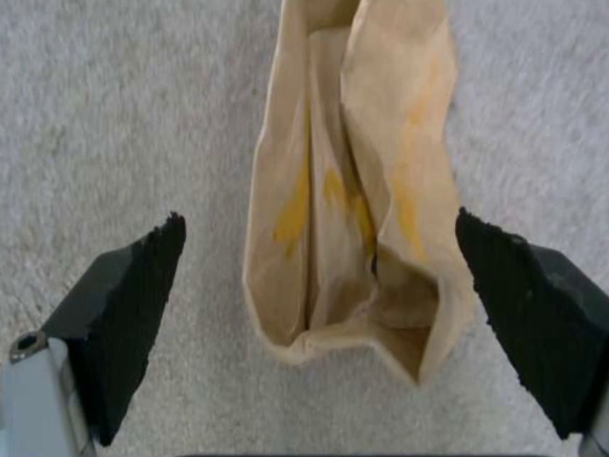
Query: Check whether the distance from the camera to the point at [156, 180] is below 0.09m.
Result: No.
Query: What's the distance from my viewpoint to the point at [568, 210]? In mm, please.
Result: Around 194mm.
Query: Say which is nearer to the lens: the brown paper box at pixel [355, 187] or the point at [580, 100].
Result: The brown paper box at pixel [355, 187].
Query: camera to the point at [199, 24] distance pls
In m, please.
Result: Around 0.194m.
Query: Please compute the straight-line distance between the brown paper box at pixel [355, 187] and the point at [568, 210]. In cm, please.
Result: Around 12.1cm.
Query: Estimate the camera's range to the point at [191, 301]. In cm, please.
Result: Around 16.8cm.
